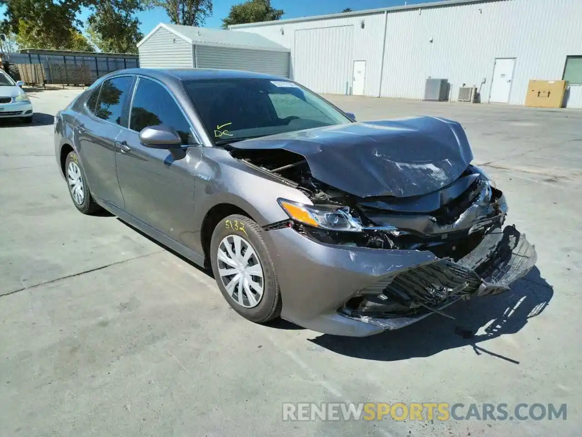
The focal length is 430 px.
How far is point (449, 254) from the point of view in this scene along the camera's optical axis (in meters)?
2.76

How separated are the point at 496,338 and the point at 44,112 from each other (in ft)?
57.2

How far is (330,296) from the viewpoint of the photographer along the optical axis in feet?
7.81

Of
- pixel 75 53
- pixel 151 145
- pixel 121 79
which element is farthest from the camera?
pixel 75 53

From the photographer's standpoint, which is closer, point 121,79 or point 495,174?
point 121,79

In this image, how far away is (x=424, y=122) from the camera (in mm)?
3430

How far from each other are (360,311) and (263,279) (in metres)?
0.64

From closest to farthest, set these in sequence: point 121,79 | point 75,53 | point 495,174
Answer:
1. point 121,79
2. point 495,174
3. point 75,53

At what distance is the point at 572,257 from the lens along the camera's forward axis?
3.96m

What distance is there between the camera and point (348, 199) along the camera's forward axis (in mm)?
2590

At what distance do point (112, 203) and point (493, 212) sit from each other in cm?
349

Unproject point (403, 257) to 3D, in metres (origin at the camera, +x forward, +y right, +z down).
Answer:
(2.33, 0.61, 0.21)

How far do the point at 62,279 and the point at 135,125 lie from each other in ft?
4.73

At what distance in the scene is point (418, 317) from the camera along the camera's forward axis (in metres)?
2.42

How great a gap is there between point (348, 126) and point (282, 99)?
881 mm

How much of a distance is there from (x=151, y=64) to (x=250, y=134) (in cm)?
3327

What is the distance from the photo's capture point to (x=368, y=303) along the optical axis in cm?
239

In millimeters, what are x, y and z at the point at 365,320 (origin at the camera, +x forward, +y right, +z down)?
(2381, 412, 563)

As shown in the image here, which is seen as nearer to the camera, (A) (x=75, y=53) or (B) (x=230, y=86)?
(B) (x=230, y=86)

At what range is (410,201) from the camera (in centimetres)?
263

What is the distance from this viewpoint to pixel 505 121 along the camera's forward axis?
15.0m

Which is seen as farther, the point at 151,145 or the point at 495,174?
the point at 495,174

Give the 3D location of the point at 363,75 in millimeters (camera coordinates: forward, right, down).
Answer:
(29734, 5021, -9868)
